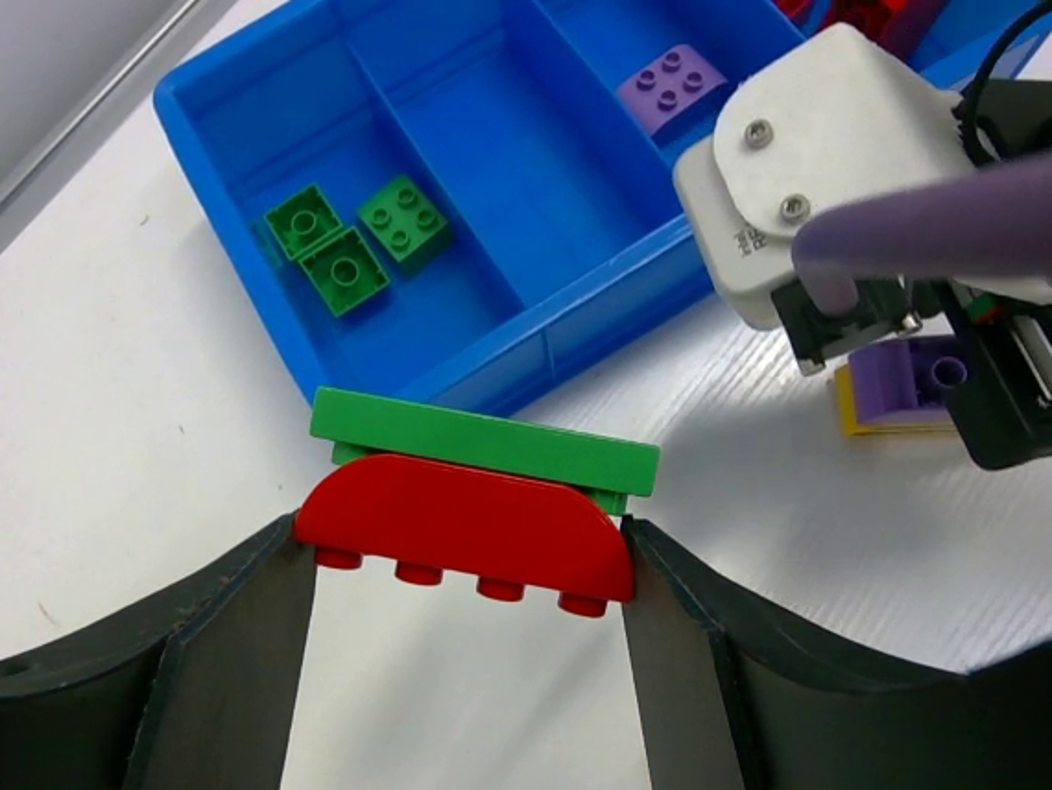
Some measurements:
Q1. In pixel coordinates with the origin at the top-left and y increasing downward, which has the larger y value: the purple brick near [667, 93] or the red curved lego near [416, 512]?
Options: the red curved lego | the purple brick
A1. the red curved lego

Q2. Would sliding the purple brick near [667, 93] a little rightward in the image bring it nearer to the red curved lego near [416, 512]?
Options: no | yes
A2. no

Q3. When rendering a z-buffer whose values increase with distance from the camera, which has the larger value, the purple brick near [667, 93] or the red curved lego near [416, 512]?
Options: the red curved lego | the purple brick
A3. the purple brick

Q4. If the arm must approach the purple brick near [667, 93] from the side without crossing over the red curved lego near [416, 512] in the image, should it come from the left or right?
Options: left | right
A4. right

